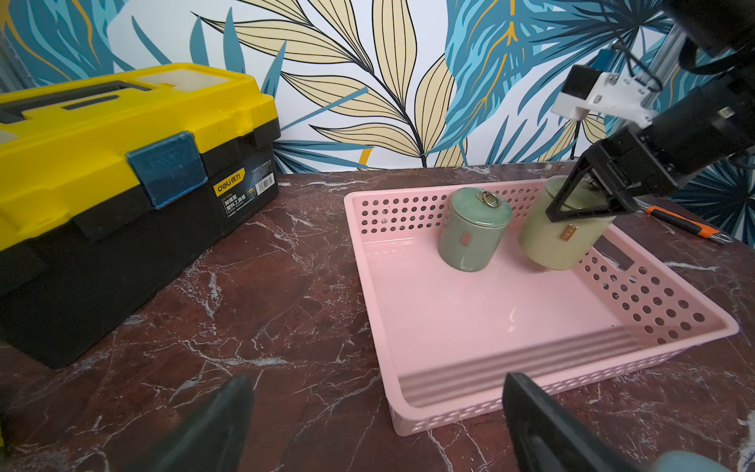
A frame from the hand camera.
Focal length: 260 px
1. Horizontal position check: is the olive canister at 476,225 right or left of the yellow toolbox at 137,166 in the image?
right
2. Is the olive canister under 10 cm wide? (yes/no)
yes
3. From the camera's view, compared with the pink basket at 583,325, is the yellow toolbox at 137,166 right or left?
left
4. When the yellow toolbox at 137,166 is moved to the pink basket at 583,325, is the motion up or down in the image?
down
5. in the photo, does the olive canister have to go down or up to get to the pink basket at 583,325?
down
